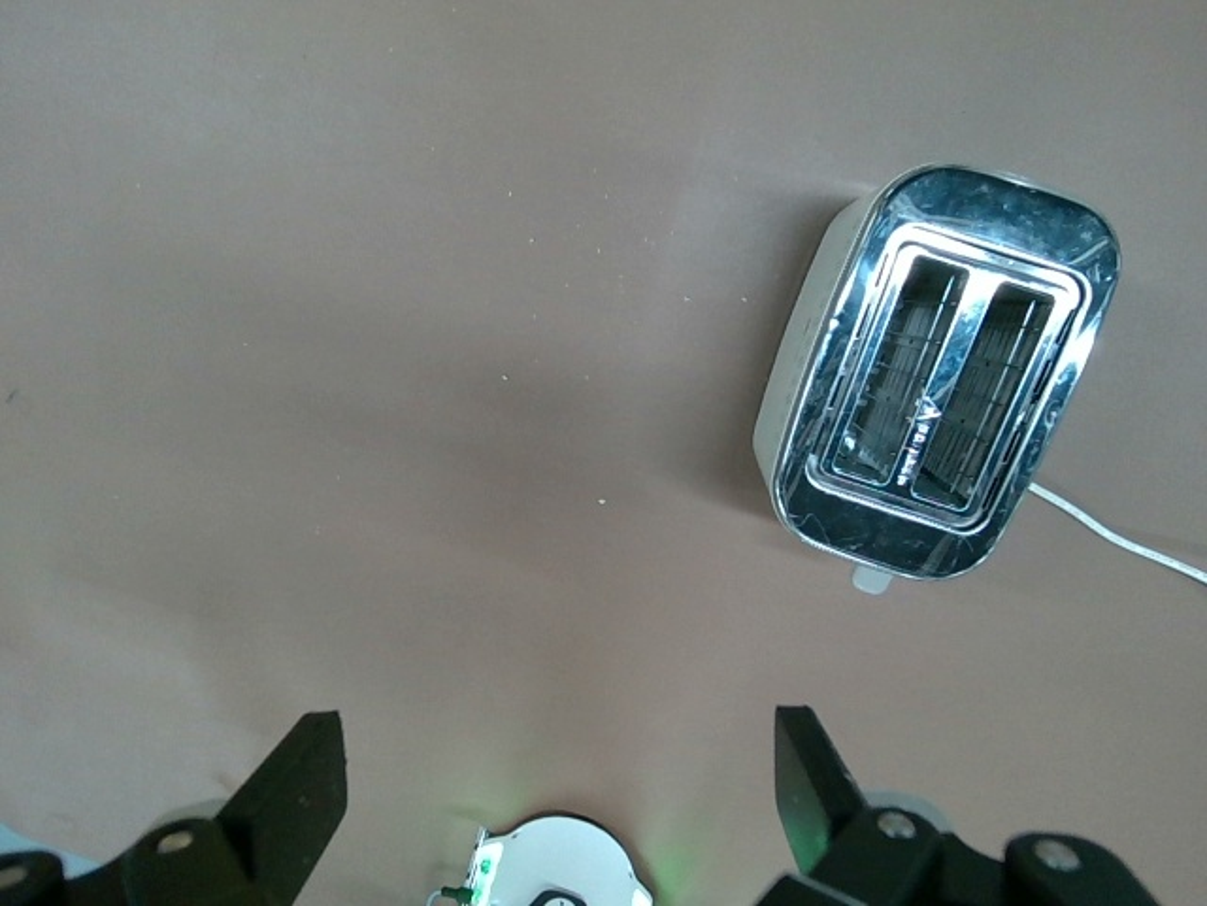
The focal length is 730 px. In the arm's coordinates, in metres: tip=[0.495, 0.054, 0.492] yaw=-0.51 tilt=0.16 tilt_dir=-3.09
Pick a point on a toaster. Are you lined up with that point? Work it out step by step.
Toaster: at (949, 310)
Spot straight below the gripper: (667, 412)
Gap right in the image ≈ 0.178 m
Gap up in the image ≈ 0.087 m
Image right, in the arm's axes = (cos(yaw), sin(yaw)) = (cos(-0.51), sin(-0.51)) = (0.873, -0.488)
Image up, in the arm's axes = (-sin(yaw), cos(yaw)) = (0.488, 0.873)
Move = gap right × image right + gap up × image up = 0.178 × (0.873, -0.488) + 0.087 × (0.488, 0.873) = (0.198, -0.011) m
Target = tip + move = (0.495, 0.054) + (0.198, -0.011) = (0.693, 0.043) m
Length of the move = √(0.198² + (-0.011)²) = 0.198 m
Lined up (within 0.02 m)? 0.198 ≥ 0.02, so no
